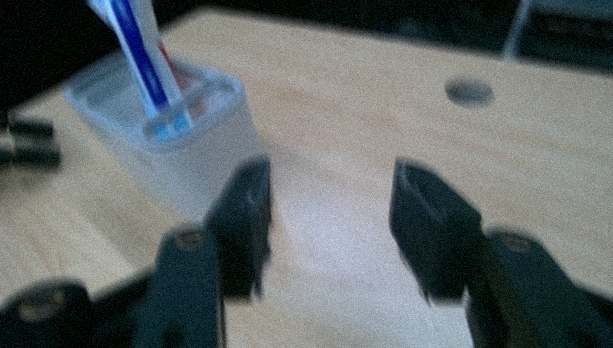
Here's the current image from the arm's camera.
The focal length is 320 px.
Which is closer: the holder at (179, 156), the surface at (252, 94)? holder at (179, 156)
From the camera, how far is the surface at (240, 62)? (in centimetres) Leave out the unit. 46.3
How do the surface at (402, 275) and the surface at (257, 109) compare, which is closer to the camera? surface at (402, 275)
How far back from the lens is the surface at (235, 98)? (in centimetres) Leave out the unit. 19.8
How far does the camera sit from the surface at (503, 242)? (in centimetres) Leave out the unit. 6.7
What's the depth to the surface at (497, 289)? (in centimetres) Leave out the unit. 6.1
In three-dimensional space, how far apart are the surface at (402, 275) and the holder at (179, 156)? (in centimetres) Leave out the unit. 17.0
